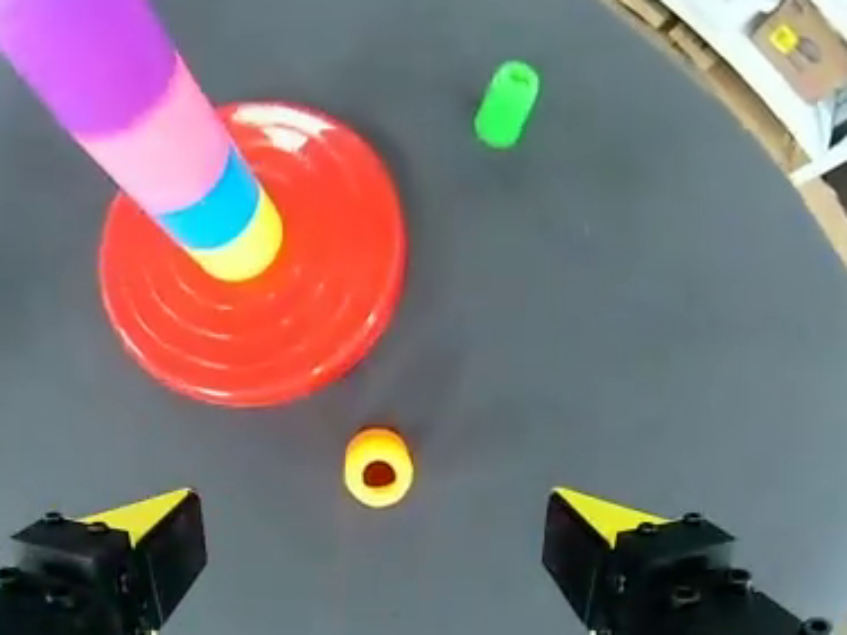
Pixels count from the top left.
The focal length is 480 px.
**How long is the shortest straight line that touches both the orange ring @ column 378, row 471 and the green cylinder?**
6.8 in.

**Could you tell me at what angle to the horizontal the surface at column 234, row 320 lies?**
3°.

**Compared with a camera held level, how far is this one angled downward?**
79°.

